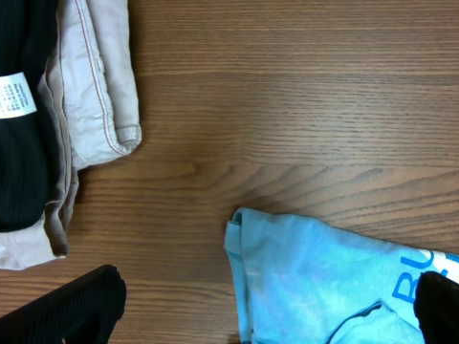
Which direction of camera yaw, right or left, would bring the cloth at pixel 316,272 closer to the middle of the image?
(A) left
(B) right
B
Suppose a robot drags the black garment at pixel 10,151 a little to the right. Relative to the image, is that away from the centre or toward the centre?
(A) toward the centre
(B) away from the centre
A
